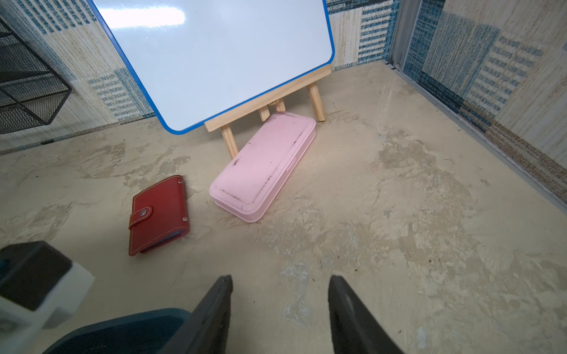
> Is the surface at (456, 91) or is the surface at (509, 148) the farther one from the camera?
The surface at (456, 91).
> Is the surface at (54, 89) or is the surface at (385, 123) the farther one from the camera?
The surface at (54, 89).
> Is the surface at (342, 173) or is the surface at (140, 185) the farther one from the camera?
The surface at (140, 185).
> For this image, determine the depth of the surface at (148, 195). Measure in m.
0.320 metres.
